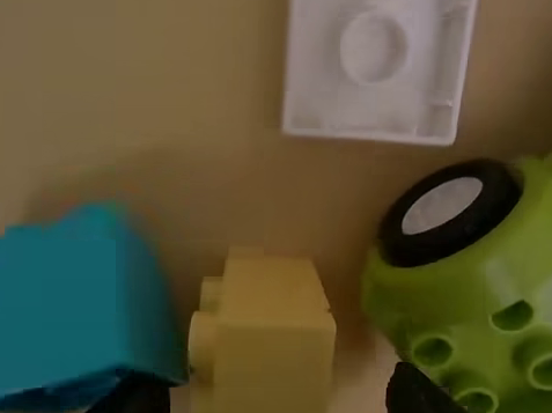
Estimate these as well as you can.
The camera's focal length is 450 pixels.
(1) Checking: how far is the teal brick at 50,314 from my camera right now? I need it in cm.
Solution: 7.6 cm.
(2) How far is the point at 23,405 from me, looking through this camera? I need it in cm.
Solution: 8.5 cm.
(3) What is the depth value of the yellow lego brick at 270,373? I need it in cm.
Solution: 7.2 cm.
